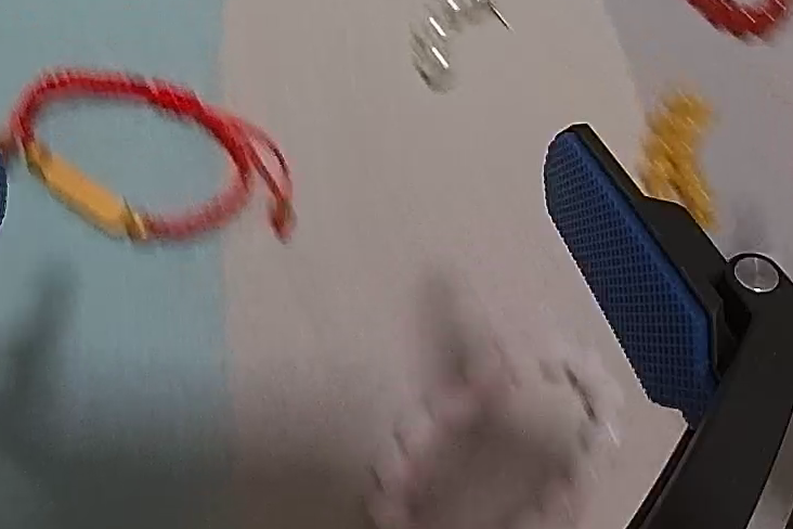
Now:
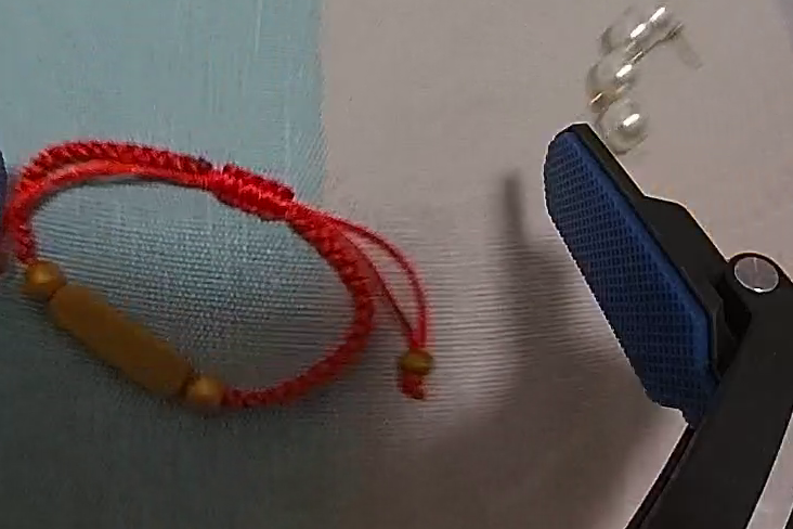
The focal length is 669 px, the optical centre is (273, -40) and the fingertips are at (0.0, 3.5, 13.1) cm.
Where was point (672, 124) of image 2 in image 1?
[482, 64]
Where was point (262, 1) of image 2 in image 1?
out of view
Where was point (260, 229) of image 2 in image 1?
[177, 125]
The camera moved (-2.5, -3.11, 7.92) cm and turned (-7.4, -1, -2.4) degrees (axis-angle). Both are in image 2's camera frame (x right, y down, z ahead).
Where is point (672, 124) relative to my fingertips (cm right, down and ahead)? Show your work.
In image 1: (482, 64)
Lens distortion: too large to triangulate
Depth by eye ~ 14.5 cm
Right of the camera ~ 10.2 cm
Down from the camera ~ 4.2 cm
Offset = (right, down, depth) - fingertips = (10.2, 4.2, 14.5) - (0.0, 3.5, 13.1) = (10.2, 0.7, 1.4) cm
If I closed now, would that point be between the fingertips? no
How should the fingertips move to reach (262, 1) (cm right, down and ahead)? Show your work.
In image 1: out of view, so can't triangulate
Depth by eye ~ 15.7 cm
Right of the camera = (x - centre x) * depth / focal length = (262 - 273) * 15.7 / 669 = -0.3 cm
Down from the camera = (y - centre y) * depth / focal length = (1 - (-40)) * 15.7 / 669 = 1.0 cm
Offset = (right, down, depth) - fingertips = (-0.3, 1.0, 15.7) - (0.0, 3.5, 13.1) = (-0.3, -2.5, 2.6) cm
If I closed now, would that point be between the fingertips? no
